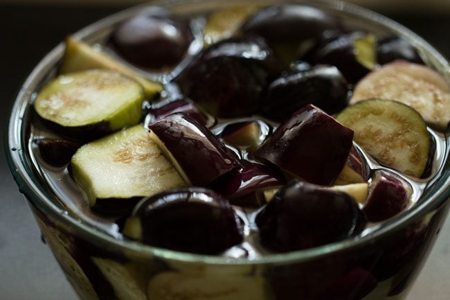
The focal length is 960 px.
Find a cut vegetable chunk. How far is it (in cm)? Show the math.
Pixel: (124, 167)
Opposite edges: (72, 167), (173, 167)
Size in pixels = 173 - 72 = 101 px
Actual size ~ 4.5 cm
Distance from the camera = focal length * actual size / size in pixels = 960 * 4.5 / 101 = 42.8 cm
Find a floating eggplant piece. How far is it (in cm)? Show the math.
Pixel: (186, 221)
Opposite edges: (128, 218), (240, 225)
Size in pixels = sqrt((240 - 128)**2 + (225 - 218)**2) = 112 px
Actual size ~ 4.4 cm
Distance from the camera = focal length * actual size / size in pixels = 960 * 4.4 / 112 = 37.7 cm
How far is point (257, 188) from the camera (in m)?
0.409
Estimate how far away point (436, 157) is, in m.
0.440
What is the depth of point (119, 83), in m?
0.479
